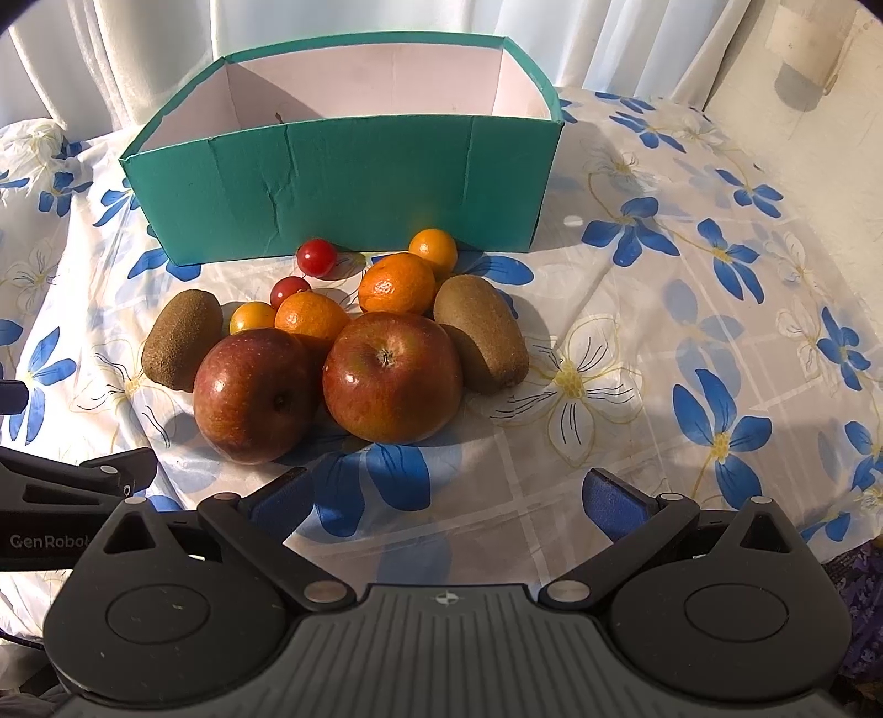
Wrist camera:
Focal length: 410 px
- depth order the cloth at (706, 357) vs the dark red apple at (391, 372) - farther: cloth
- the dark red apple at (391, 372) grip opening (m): 0.064
